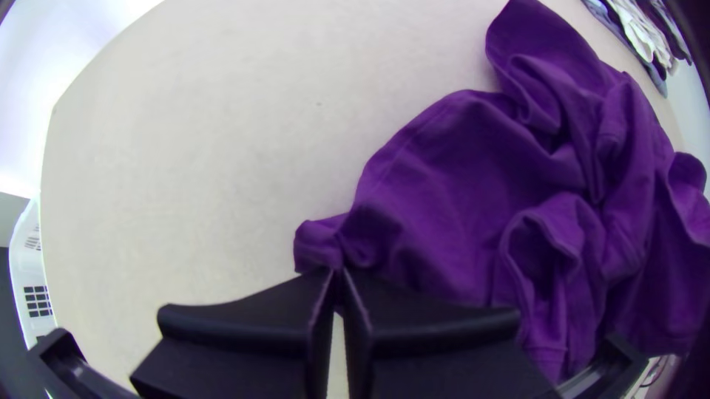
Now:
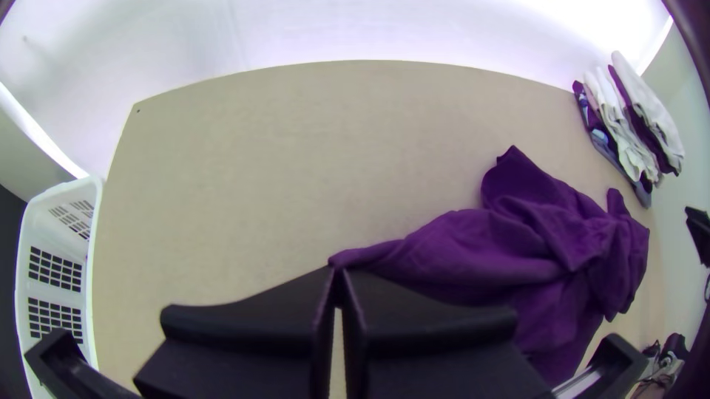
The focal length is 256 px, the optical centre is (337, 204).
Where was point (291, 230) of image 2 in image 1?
[161, 174]
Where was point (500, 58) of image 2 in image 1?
out of view
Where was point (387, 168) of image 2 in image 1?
[279, 46]
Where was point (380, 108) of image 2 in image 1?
out of view
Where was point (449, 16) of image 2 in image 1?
out of view
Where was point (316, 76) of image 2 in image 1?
out of view
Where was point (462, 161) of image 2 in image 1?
[404, 12]
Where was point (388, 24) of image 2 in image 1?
out of view
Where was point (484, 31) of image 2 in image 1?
out of view
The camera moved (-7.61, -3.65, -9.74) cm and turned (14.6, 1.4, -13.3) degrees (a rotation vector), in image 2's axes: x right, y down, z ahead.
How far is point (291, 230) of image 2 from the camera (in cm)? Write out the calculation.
Same point in image 1: (161, 174)
Lens distortion: too large to triangulate
Estimated depth ≈ 24.2 cm
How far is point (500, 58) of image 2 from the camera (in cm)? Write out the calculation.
Same point in image 1: out of view, so can't triangulate
Estimated depth ≈ 37.5 cm
